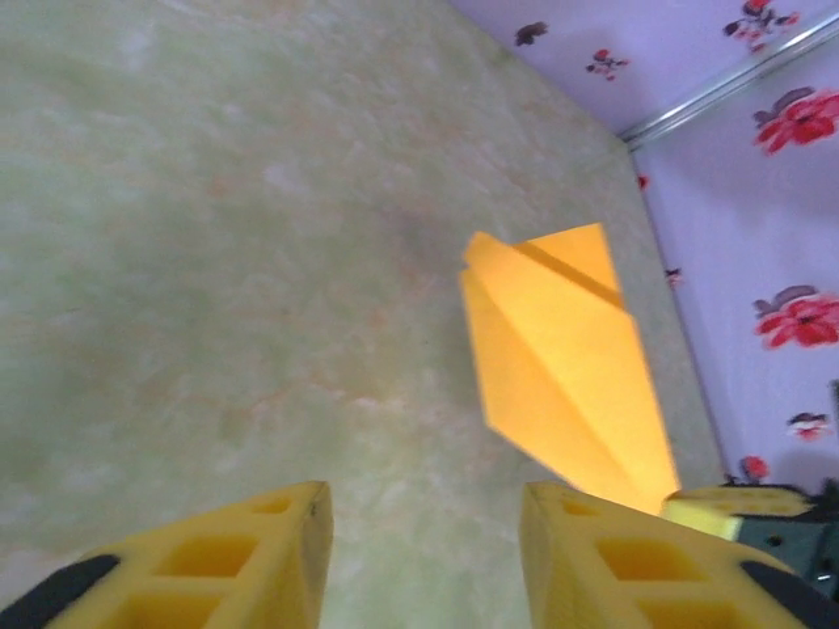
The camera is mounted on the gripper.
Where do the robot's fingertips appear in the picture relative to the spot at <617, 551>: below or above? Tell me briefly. In the picture, the robot's fingertips are above the spot at <617, 551>.
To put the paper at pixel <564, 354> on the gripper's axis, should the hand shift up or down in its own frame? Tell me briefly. Shift down.
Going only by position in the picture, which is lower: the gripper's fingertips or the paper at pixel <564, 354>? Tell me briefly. The gripper's fingertips are lower in the picture.
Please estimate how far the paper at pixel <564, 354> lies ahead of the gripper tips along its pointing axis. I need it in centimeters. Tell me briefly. 17.1 cm in the pointing direction.
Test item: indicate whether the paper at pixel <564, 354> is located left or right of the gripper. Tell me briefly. Going by the photo, right.
